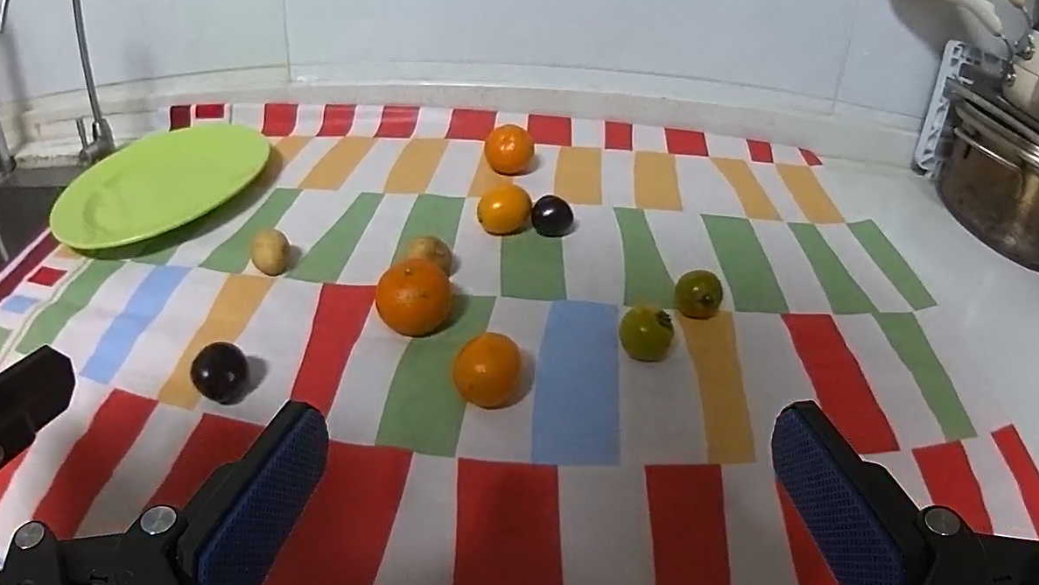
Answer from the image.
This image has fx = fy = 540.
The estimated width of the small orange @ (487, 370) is 3 centimetres.
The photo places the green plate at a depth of 39 centimetres.
